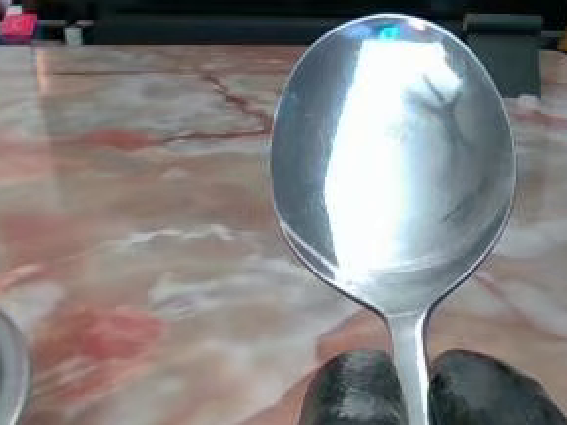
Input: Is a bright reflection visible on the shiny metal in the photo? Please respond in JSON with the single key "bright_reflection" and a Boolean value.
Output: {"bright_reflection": true}
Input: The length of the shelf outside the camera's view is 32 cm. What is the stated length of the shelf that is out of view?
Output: The stated length of the shelf is 32 cm.
Input: Give the depth of the spot at pixel [134, 341] relative to the camera. (in centimeters)
Output: 32.0 cm
Input: Tell me how far into the scene the spoon @ [390, 154] sits, measured from the camera. (in centimeters)
Output: 12.7 cm
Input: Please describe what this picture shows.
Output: A shiny metal spoon is held upright between two dark gripper fingers above a glossy, marble-patterned surface in shades of pink, brown and white.
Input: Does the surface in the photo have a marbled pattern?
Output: Yes, it does.
